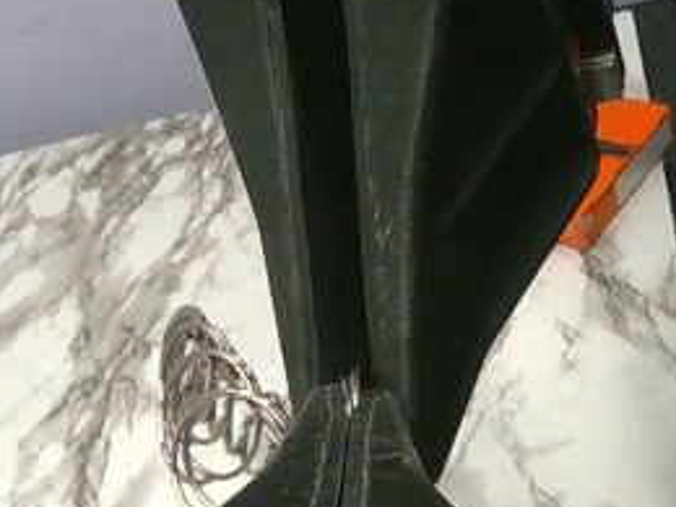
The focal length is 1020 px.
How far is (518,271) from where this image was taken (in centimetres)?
18.4

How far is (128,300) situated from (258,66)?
496 mm

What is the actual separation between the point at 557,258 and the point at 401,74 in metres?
0.405

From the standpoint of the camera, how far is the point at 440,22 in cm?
15.4

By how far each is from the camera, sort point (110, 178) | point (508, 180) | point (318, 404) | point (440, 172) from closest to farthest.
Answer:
point (318, 404)
point (440, 172)
point (508, 180)
point (110, 178)

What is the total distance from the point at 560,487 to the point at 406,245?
318 mm

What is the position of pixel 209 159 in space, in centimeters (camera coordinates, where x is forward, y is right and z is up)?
(73.6, -9.1, 6.6)

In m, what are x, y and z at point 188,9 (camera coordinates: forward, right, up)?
(0.172, -0.025, 0.041)

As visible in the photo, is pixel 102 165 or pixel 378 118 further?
pixel 102 165

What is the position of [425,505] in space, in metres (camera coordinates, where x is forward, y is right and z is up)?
(0.099, 0.009, -0.025)

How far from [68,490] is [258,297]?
151 millimetres

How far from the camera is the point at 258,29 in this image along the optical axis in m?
0.166

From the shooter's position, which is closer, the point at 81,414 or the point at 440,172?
the point at 440,172

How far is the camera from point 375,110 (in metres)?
0.156

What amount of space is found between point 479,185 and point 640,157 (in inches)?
16.19

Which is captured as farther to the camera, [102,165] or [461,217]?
[102,165]

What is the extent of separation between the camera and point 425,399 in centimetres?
15.4

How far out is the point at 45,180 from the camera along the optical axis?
2.601ft

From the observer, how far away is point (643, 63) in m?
0.653

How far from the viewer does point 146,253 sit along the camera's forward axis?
0.677 meters

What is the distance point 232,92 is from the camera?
0.170 meters

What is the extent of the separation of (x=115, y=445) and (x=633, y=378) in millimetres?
275

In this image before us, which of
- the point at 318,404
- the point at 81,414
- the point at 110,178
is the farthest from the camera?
the point at 110,178
